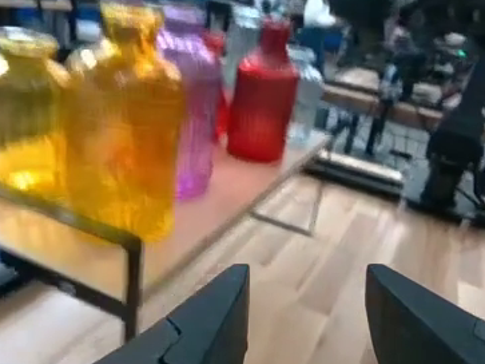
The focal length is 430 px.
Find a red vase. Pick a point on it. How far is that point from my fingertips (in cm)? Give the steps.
Where the fingertips would meet: pixel (314, 284), depth ≈ 11.0 cm
Red vase: pixel (266, 76), depth ≈ 37.8 cm
Ahead = object depth - fingertip depth = 37.8 - 11.0 = 26.8 cm
Right of the fingertips ≈ -1.7 cm
Down from the fingertips ≈ -13.4 cm
Straight-line distance = sqrt(ahead^2 + right^2 + down^2) = sqrt(26.8^2 + (-1.7)^2 + (-13.4)^2) = 30.0 cm
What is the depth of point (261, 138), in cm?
40.2
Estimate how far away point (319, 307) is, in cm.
47.0
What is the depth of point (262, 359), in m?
0.389
